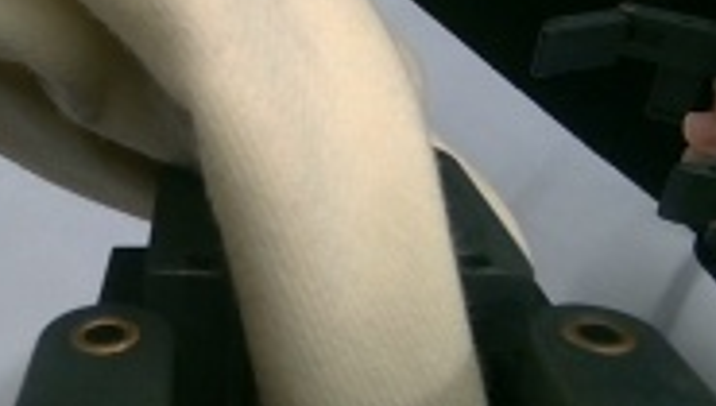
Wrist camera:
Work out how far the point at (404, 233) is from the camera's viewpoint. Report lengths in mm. 75 mm.
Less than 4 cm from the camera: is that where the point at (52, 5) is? Nope.
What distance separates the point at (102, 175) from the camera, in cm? 11.2 cm.
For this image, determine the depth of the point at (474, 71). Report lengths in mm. 581 mm.
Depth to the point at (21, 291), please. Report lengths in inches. 12.4 in.
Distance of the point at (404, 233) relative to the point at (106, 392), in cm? 2.9 cm.
